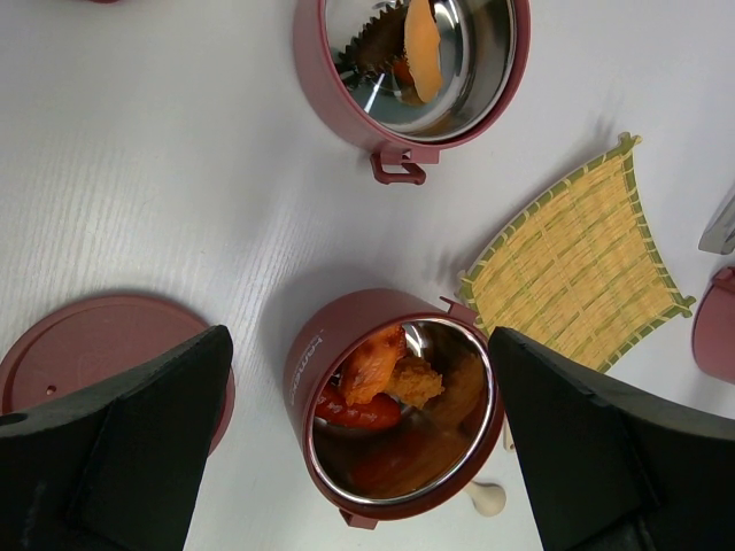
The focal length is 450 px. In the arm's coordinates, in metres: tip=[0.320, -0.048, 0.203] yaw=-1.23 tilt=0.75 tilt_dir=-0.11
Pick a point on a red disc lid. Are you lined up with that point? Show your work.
Red disc lid: at (93, 339)
Going straight down, the gripper lands at: (266, 256)
Offset right in the image ≈ -0.115 m
Offset up in the image ≈ -0.048 m
Image right, in the arm's axes = (cos(yaw), sin(yaw)) = (cos(-1.23), sin(-1.23)) = (0.334, -0.942)
Image up, in the arm's axes = (-sin(yaw), cos(yaw)) = (0.942, 0.334)
Move = offset right * image right + offset up * image up = -0.115 * (0.334, -0.942) + (-0.048) * (0.942, 0.334) = (-0.084, 0.092) m
Goal = tip + move = (0.320, -0.048) + (-0.084, 0.092) = (0.236, 0.044) m
Length of the move = sqrt((-0.084)^2 + 0.092^2) = 0.125 m
Lined up (within 0.02 m)? 0.125 >= 0.02, so no
